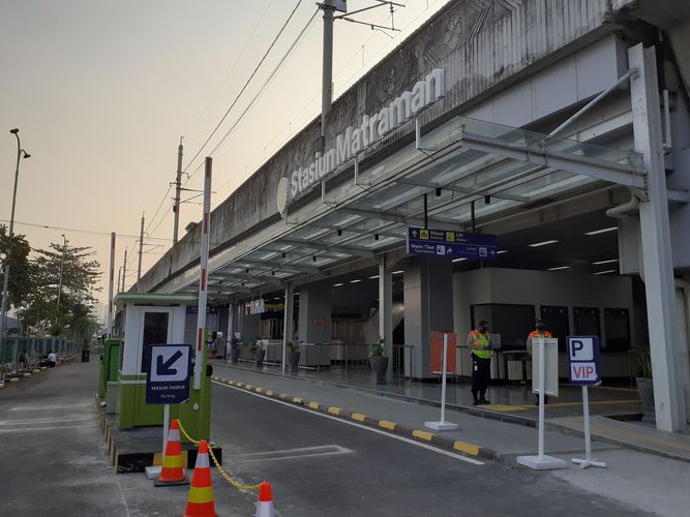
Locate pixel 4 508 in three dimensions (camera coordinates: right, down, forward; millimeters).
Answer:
(-3245, 2383, 5350)

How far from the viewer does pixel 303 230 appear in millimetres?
14704

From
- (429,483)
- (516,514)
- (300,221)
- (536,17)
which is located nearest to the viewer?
(516,514)

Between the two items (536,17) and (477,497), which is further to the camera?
(536,17)

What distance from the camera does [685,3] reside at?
8.79 meters

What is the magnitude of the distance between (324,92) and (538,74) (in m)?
10.8

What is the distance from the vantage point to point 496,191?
11.2 m

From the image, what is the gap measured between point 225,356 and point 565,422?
3290 centimetres

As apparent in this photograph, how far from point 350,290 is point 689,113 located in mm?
22215

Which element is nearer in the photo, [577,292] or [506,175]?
[506,175]

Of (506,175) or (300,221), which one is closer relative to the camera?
(506,175)

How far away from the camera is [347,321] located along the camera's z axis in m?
33.3

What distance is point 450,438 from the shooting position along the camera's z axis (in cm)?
846

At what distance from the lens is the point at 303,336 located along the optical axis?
25995mm

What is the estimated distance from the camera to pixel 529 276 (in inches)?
709

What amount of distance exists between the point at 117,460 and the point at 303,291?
63.8 feet

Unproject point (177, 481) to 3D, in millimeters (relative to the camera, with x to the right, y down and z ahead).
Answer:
(-1813, 2414, 6024)

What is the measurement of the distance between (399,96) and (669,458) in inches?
393

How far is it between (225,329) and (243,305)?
32.4 ft

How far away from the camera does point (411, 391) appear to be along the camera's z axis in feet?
48.7

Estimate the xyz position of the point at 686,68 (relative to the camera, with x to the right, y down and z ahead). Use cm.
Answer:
(595, -331, 947)

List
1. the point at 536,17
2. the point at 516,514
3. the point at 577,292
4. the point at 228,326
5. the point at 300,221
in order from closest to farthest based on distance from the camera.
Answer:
1. the point at 516,514
2. the point at 536,17
3. the point at 300,221
4. the point at 577,292
5. the point at 228,326

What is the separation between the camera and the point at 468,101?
12.5m
